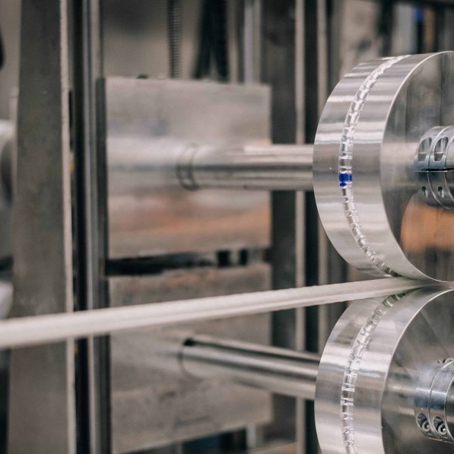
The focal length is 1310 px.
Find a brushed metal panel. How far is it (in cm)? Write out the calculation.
Pixel: (157, 372)
Edges: (147, 449), (215, 268)
Size in pixels = √((215 − 147)² + (449 − 268)²) = 193 px
True size ≈ 21.2 cm
Distance = focal length × true size ÷ size in pixels = 1310 × 21.2 ÷ 193 = 143.9 cm
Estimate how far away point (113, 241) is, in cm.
136.6
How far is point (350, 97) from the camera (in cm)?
106.4
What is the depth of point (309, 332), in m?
1.623
